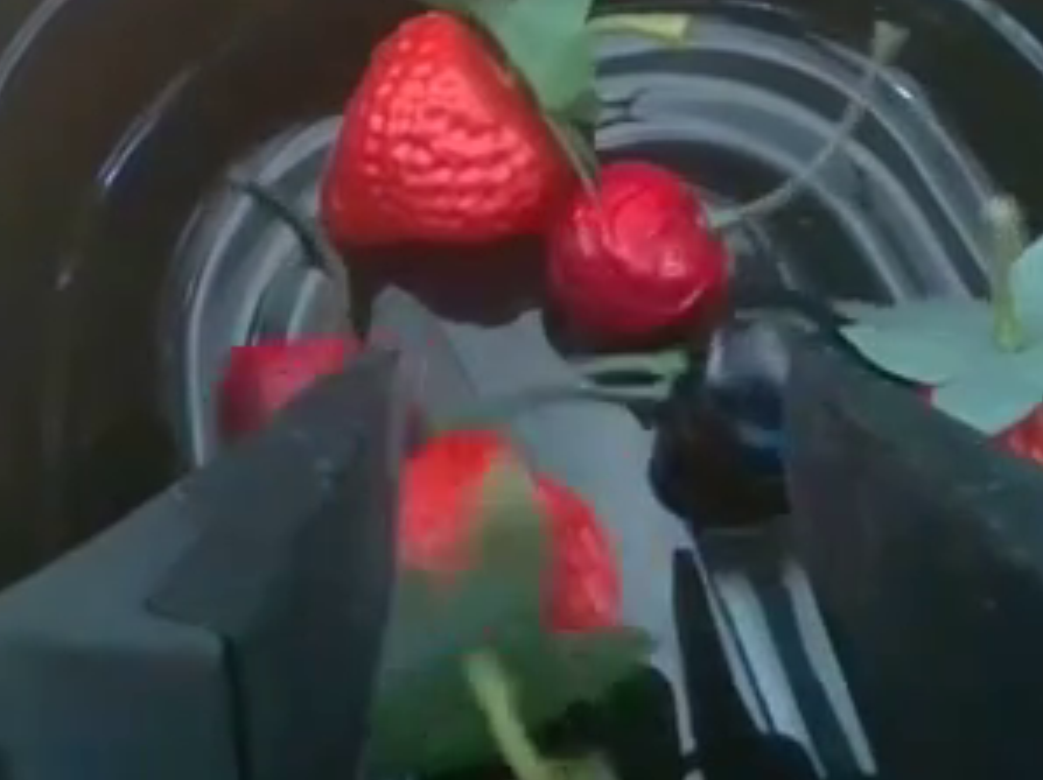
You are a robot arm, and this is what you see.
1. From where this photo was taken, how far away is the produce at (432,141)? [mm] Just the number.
144
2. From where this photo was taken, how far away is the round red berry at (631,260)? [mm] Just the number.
143
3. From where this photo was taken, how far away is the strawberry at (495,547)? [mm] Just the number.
126
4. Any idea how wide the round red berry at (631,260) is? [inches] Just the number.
0.9
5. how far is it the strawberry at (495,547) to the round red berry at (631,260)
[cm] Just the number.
4.0
